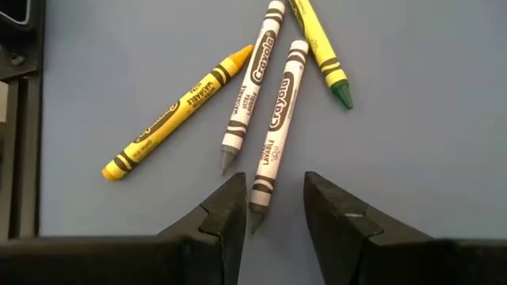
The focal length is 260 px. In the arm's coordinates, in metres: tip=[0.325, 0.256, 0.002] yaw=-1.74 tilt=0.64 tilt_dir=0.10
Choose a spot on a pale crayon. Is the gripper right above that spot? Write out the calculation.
Pale crayon: at (275, 119)
Where the gripper would land: (277, 184)
Error right in the image ≈ 0.000 m
Error up in the image ≈ 0.028 m
Image right, in the arm's axes = (cos(yaw), sin(yaw)) = (cos(-1.74), sin(-1.74)) = (-0.168, -0.986)
Image up, in the arm's axes = (-sin(yaw), cos(yaw)) = (0.986, -0.168)
Move = error right · image right + error up · image up = 0.000 · (-0.168, -0.986) + 0.028 · (0.986, -0.168) = (0.028, -0.005) m
New position = tip + move = (0.325, 0.256) + (0.028, -0.005) = (0.353, 0.251) m
Distance to move = √(0.028² + (-0.005)²) = 0.028 m
Lined up (within 0.02 m)? 0.028 ≥ 0.02, so no
